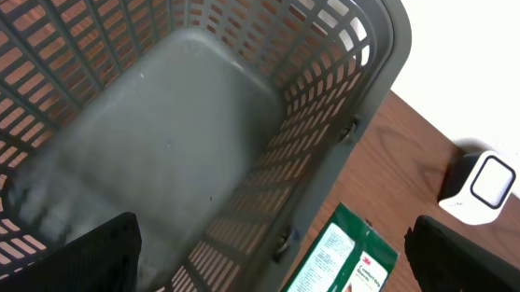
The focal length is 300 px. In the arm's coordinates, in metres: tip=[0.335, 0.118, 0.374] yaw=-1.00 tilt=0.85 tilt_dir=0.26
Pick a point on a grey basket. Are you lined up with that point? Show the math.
Grey basket: pixel (251, 45)
Going straight down, the gripper lands at: (189, 230)
Gap right in the picture ≈ 0.062 m
Gap up in the picture ≈ 0.275 m
Picture right, in the arm's axes = (cos(yaw), sin(yaw)) = (cos(-1.00), sin(-1.00)) = (0.540, -0.841)
Picture up, in the arm's axes = (-sin(yaw), cos(yaw)) = (0.841, 0.540)
Move = gap right × picture right + gap up × picture up = 0.062 × (0.540, -0.841) + 0.275 × (0.841, 0.540) = (0.265, 0.096) m
Goal = tip + move = (0.335, 0.118) + (0.265, 0.096) = (0.600, 0.214) m
Length of the move = √(0.265² + 0.096²) = 0.282 m
Lined up (within 0.02 m)? 0.282 ≥ 0.02, so no
